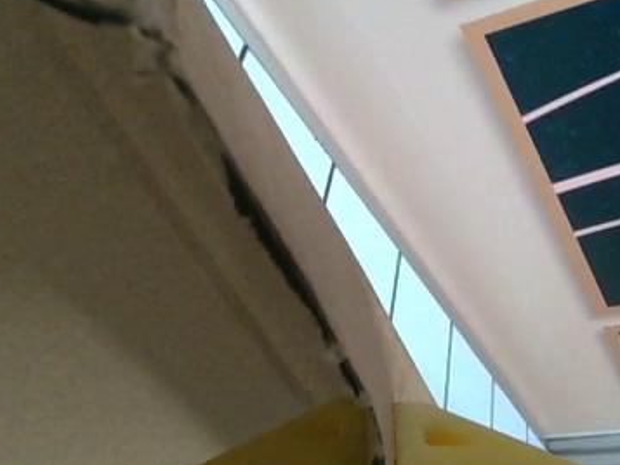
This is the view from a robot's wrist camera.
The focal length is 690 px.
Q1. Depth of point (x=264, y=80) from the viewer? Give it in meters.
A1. 0.382 m

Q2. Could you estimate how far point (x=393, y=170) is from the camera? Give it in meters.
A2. 0.486 m

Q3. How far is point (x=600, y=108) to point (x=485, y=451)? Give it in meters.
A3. 0.391 m

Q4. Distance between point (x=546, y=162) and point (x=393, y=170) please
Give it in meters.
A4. 0.106 m

